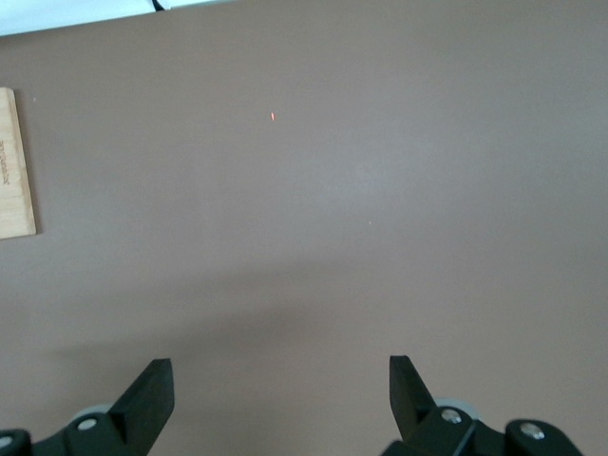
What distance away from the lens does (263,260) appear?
601mm

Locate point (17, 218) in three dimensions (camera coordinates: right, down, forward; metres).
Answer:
(-0.477, -0.019, 0.602)

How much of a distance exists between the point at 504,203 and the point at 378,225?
0.20m

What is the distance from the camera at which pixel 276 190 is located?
1.957ft

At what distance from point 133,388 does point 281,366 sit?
0.51 m

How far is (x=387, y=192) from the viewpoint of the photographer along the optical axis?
59.1 cm

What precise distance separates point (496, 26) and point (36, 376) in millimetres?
953

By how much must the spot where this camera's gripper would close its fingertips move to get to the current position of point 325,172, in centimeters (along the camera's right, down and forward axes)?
(4.1, -15.2, 42.9)

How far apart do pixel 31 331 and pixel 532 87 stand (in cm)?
91.7

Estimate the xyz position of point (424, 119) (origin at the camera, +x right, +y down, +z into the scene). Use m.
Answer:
(0.188, -0.176, 0.585)

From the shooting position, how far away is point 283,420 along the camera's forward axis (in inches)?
24.00

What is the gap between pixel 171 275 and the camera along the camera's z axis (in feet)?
1.99

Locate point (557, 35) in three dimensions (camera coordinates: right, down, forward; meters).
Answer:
(0.394, -0.305, 0.573)

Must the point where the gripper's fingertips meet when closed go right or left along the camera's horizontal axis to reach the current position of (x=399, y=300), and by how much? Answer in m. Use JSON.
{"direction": "right", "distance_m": 0.162}

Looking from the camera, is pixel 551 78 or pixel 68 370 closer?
pixel 551 78

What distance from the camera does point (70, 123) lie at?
603 mm

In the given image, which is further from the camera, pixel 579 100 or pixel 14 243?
pixel 14 243

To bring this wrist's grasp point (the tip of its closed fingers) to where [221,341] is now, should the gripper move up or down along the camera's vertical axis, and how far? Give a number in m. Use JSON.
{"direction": "down", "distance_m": 0.126}

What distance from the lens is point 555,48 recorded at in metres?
0.57

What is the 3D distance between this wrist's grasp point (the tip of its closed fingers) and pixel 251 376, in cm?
48.9

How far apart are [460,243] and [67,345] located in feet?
2.22

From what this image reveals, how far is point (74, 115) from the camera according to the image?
60.3 cm

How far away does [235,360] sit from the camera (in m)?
0.61

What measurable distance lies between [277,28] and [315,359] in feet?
1.77

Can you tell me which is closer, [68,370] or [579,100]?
[579,100]
